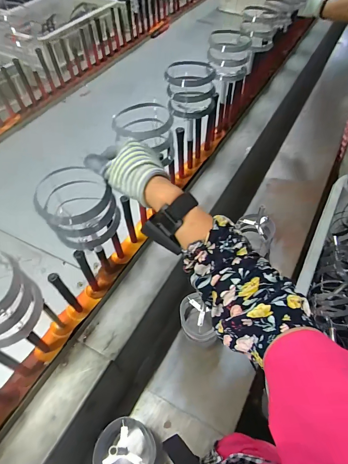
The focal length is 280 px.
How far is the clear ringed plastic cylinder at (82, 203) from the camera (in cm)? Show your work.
Edge pixels: (51, 172), (107, 241)
True span ≈ 14.3 cm
Span in the image = √((107 − 51)² + (241 − 172)²) = 89 px
Distance = focal length × true span / span in the image = 280 × 14.3 / 89 = 45.0 cm
